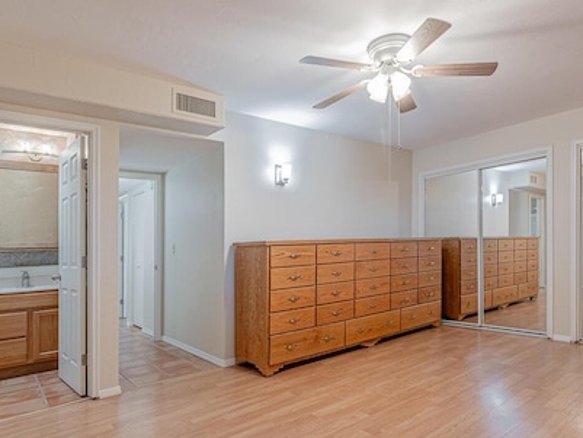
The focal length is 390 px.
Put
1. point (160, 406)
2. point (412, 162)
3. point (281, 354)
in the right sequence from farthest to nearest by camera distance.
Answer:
1. point (412, 162)
2. point (281, 354)
3. point (160, 406)

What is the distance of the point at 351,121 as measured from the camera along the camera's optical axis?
14.9 feet

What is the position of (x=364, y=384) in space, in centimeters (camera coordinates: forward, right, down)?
(323, 60, 139)

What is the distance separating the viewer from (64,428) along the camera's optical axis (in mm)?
2514

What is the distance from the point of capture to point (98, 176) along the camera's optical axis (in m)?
3.11

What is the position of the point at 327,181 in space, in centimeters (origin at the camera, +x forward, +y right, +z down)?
(494, 45, -47)

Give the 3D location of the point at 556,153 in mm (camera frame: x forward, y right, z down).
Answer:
(4585, 3027, -741)

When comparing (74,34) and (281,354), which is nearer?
(74,34)

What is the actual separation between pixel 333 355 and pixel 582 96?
11.8 feet

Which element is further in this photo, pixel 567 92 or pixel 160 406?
pixel 567 92

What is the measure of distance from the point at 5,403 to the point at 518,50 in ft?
15.4

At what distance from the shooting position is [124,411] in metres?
2.78

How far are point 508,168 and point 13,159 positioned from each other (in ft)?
19.4

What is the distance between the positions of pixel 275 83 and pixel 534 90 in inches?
96.6

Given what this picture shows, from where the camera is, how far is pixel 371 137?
5290 mm

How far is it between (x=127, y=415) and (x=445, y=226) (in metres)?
4.93

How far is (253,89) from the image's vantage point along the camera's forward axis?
3.50 metres

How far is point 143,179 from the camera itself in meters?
4.92

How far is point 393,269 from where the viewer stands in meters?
4.68

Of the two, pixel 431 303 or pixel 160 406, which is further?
pixel 431 303

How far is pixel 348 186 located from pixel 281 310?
2212 mm

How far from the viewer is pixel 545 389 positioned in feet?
10.1

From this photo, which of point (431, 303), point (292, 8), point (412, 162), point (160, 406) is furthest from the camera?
point (412, 162)
